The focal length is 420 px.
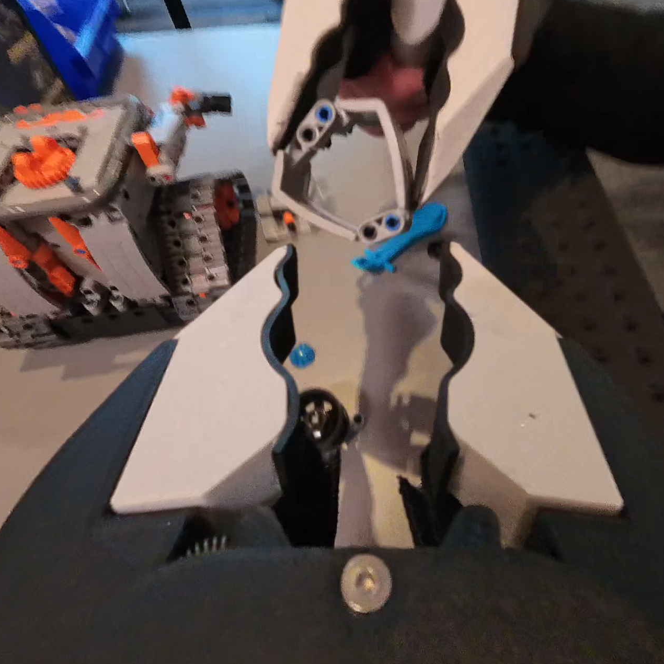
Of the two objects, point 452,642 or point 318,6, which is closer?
point 452,642

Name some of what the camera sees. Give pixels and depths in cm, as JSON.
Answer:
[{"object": "tracked brick vehicle", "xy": [87, 224], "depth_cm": 22.6}]

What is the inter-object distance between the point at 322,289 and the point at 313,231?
0.06m

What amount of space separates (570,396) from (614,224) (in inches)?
10.34

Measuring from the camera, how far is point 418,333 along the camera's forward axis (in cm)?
27.3

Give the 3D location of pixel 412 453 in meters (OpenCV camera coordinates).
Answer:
(0.046, 0.065, 0.236)

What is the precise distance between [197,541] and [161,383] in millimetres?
31

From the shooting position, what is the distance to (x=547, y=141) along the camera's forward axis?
0.32m

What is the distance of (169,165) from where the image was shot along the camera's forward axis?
0.24 meters

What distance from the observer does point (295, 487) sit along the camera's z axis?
0.23m

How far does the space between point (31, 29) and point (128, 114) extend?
0.907ft

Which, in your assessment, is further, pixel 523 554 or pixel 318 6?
pixel 318 6

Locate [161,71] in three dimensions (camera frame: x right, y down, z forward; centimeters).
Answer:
(-20.9, -32.7, 51.5)

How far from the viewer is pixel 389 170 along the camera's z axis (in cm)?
36.1

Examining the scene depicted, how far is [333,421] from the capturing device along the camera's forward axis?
221 millimetres

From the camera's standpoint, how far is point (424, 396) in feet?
0.82

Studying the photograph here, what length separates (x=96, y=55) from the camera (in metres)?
0.48
